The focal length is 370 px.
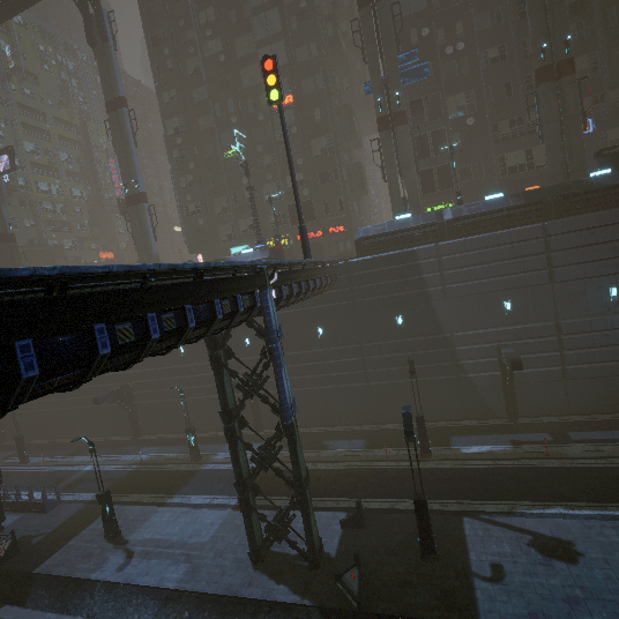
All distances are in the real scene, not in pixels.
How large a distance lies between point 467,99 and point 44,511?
4400 cm

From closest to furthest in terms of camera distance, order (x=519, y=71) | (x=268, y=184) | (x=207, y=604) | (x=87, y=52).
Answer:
(x=207, y=604) < (x=519, y=71) < (x=268, y=184) < (x=87, y=52)

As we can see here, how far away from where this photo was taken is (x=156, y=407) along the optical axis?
32.2 meters

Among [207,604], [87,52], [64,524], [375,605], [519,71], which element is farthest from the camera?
[87,52]

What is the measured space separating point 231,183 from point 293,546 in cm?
3314

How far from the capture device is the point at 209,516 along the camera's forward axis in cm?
1930

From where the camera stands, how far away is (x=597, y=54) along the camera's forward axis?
29.4 meters

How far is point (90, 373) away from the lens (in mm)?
6517

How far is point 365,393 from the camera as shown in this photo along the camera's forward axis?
2672 cm

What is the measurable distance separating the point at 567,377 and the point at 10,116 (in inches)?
2959

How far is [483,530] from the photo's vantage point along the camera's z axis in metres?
15.3

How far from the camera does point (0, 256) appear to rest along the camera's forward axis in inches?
1542

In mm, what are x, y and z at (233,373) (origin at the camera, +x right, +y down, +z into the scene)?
(-2995, 2499, 14444)

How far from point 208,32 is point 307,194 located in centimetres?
1931

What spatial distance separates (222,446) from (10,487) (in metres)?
15.8

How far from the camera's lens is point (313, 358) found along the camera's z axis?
90.1 ft

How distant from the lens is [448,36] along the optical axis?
31.9 meters

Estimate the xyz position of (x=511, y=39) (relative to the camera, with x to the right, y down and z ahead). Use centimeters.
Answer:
(1662, -2236, 3076)

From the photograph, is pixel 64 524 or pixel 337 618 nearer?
pixel 337 618

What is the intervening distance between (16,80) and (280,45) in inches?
1889

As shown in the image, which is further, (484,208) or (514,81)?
(514,81)

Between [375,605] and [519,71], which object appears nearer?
[375,605]

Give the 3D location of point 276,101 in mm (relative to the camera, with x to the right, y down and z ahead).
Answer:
(-1656, -10274, 17978)
